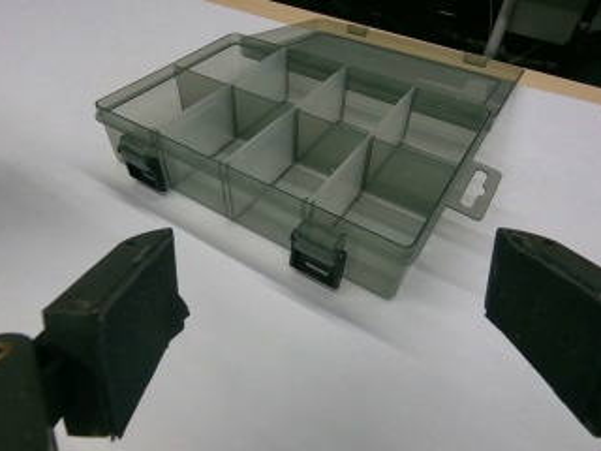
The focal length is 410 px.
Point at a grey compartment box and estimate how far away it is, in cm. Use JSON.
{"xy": [310, 128], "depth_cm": 23.8}
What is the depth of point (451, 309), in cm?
19.4
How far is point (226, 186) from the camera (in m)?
0.208
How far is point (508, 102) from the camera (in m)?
0.324
